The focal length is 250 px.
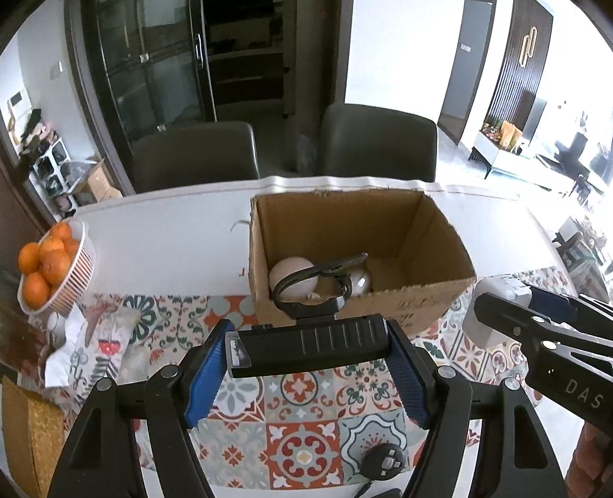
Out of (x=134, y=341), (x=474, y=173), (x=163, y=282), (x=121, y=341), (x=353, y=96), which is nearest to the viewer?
(x=121, y=341)

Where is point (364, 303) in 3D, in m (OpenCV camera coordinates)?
(0.052, 0.048, 0.213)

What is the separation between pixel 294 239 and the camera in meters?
0.337

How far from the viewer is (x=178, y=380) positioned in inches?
2.68

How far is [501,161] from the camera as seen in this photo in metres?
1.756

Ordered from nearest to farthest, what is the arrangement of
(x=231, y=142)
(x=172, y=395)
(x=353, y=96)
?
(x=172, y=395) < (x=231, y=142) < (x=353, y=96)

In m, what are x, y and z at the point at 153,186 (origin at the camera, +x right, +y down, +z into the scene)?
(-0.424, -0.177, 0.573)

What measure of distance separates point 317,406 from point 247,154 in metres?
0.535

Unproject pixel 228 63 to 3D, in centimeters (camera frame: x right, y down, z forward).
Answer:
(-92.3, -223.5, 222.8)

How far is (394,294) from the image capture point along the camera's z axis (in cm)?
20.7

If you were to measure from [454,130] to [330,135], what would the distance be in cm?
304.2

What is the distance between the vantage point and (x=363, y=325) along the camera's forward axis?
4.03 inches

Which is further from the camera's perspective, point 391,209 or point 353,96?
point 353,96

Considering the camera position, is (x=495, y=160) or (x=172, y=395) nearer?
(x=172, y=395)

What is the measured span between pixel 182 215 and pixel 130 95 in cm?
128.9

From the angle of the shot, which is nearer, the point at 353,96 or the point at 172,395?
the point at 172,395

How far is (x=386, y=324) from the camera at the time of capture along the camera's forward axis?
106 mm

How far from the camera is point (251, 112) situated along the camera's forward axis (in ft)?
8.375

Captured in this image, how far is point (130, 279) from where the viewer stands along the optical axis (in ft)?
1.238

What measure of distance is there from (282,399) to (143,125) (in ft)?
5.525

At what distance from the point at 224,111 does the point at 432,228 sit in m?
3.101

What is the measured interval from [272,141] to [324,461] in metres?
2.245

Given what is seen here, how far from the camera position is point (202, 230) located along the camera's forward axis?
45.3cm
